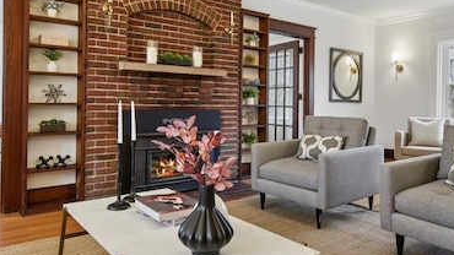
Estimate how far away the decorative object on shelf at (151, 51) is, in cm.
380.3
